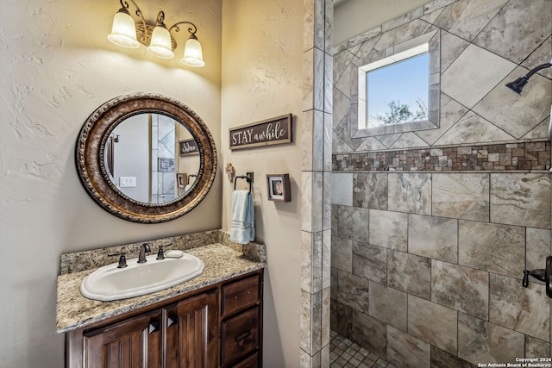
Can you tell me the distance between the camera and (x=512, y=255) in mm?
1493

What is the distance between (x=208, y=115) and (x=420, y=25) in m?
1.80

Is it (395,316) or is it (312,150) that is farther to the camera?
(395,316)

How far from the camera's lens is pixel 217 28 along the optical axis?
2.01 meters

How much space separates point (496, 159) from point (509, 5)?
3.09 feet

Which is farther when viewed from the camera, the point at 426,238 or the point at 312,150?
the point at 426,238

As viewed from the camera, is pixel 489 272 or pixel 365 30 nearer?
pixel 489 272

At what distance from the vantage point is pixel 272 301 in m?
1.60

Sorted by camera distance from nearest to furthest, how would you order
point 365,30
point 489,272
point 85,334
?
point 85,334 < point 489,272 < point 365,30

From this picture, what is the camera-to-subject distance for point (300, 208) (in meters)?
1.41

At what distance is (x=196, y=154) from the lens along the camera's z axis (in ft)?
6.26

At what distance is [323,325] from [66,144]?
1.82 m

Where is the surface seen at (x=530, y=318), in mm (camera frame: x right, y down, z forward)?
(1504, 797, 1438)

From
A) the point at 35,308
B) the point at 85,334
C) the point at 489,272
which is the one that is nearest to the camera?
the point at 85,334

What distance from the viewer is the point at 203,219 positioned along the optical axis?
1.97m

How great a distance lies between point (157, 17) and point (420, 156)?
7.18ft

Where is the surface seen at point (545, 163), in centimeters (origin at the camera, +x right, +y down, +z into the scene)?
(154, -12, 138)

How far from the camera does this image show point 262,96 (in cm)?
164

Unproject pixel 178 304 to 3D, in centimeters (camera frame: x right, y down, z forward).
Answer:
(-50, 62, 125)

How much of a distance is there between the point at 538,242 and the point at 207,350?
1998 millimetres

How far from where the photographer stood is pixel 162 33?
5.25 ft

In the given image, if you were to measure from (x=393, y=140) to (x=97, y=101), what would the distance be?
2153 mm

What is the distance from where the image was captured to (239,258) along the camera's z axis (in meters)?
1.70
